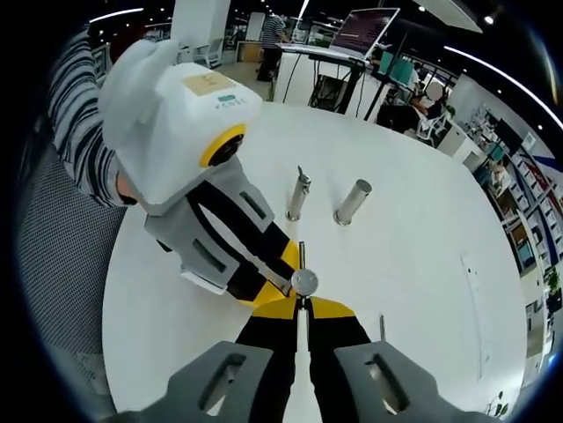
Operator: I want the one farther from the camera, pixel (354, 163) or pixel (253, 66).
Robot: Pixel (253, 66).
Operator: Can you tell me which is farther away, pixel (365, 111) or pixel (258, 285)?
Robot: Pixel (365, 111).
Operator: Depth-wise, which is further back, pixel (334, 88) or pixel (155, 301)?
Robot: Pixel (334, 88).
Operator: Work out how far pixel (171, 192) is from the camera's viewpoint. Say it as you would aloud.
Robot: Seventy-one millimetres.
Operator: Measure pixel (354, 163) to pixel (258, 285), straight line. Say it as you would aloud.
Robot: Two hundred eighty-seven millimetres.
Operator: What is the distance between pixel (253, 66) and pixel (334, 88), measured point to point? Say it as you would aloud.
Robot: Two thousand eight hundred ninety-five millimetres.
